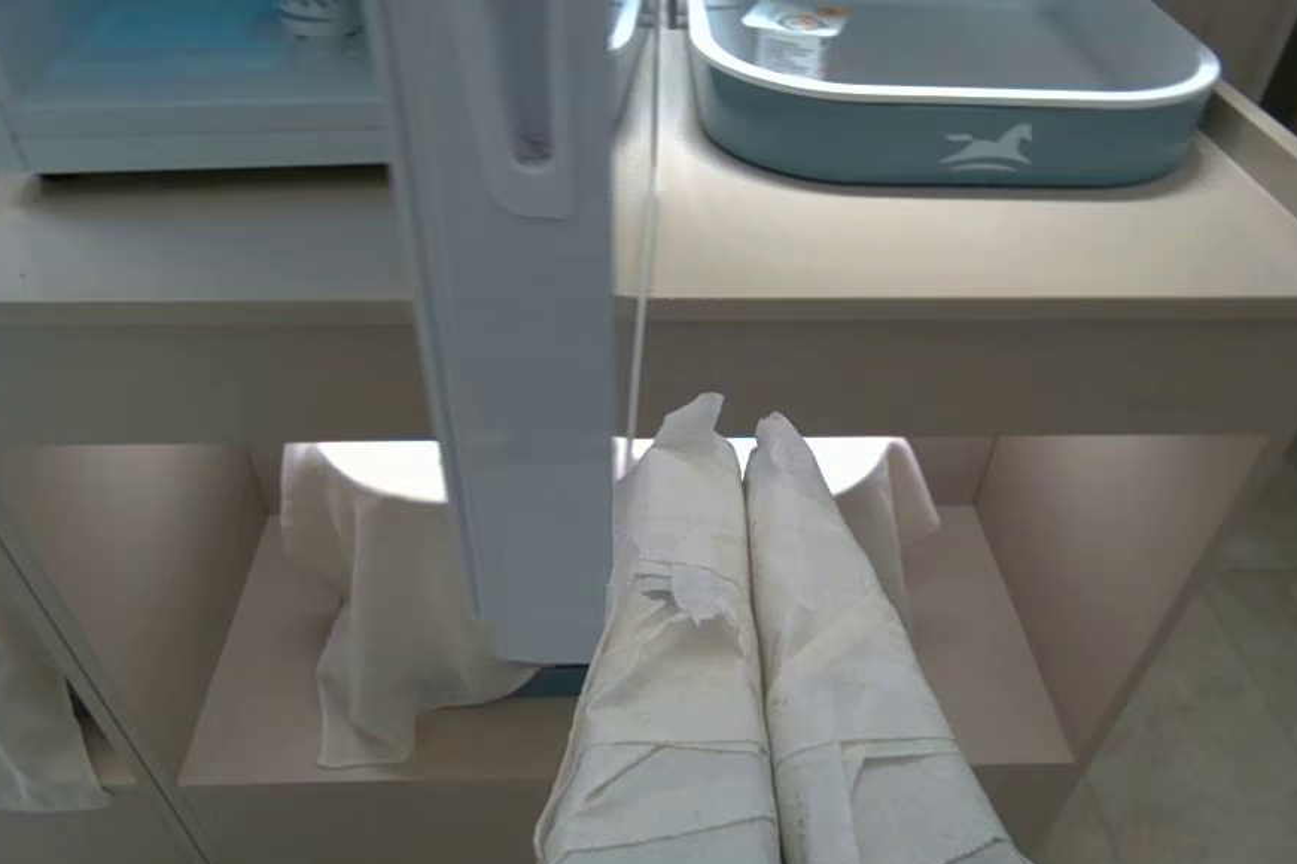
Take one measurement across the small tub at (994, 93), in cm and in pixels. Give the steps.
Actual size ≈ 32.6 cm
Edges: (696, 93), (1211, 93)
Size in pixels = 1211 - 696 = 515 px
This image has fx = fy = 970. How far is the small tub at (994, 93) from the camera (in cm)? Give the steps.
Distance from the camera = focal length * actual size / size in pixels = 970 * 32.6 / 515 = 61.4 cm
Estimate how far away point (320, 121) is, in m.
0.567
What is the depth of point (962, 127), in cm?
59.4
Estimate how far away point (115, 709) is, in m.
0.782
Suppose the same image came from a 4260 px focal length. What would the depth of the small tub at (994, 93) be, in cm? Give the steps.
Distance from the camera = focal length * actual size / size in pixels = 4260 * 32.6 / 515 = 269.7 cm
